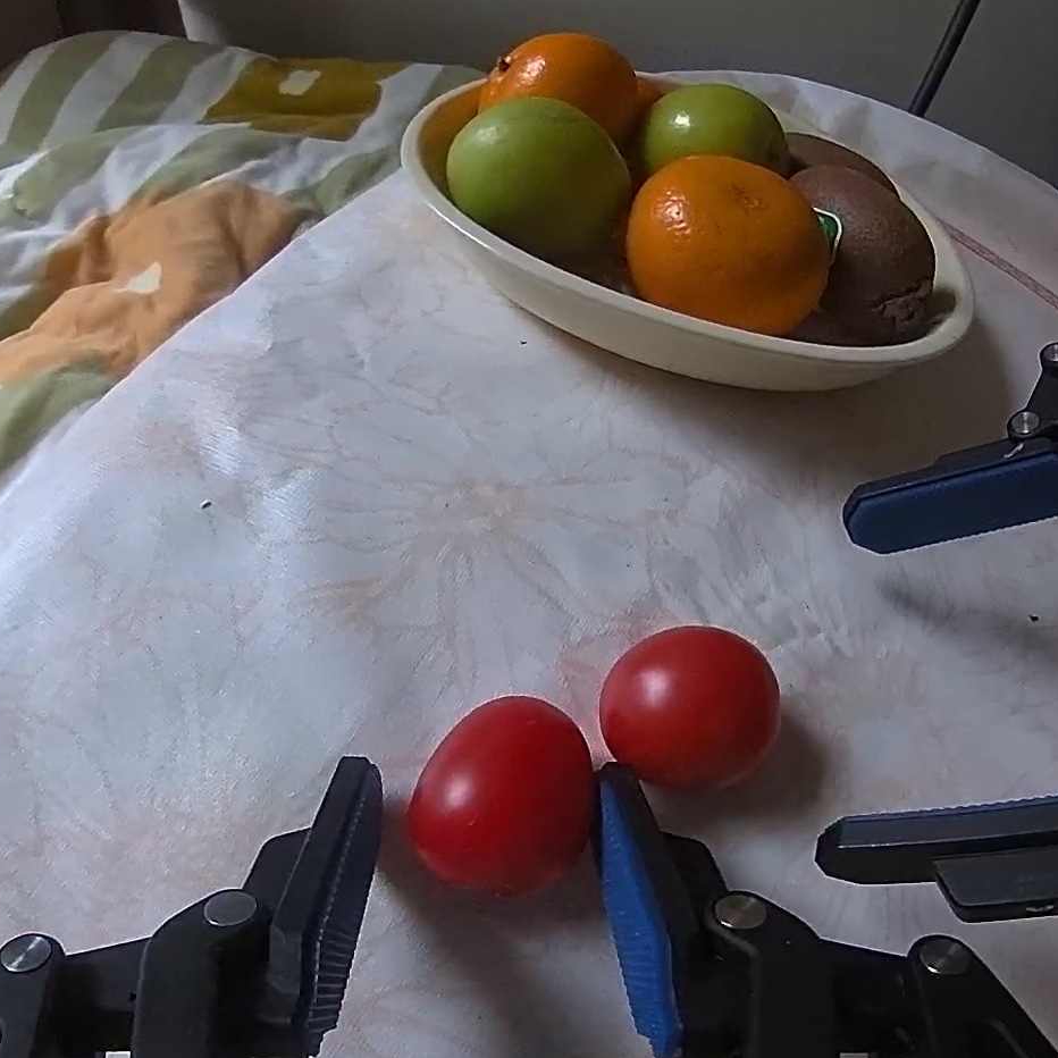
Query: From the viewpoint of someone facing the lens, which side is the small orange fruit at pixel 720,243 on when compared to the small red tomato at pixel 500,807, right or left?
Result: Left.
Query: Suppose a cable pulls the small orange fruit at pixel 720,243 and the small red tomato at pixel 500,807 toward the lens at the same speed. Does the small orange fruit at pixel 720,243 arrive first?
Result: No.
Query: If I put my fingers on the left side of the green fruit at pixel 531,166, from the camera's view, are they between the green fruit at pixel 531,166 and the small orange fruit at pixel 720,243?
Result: No.
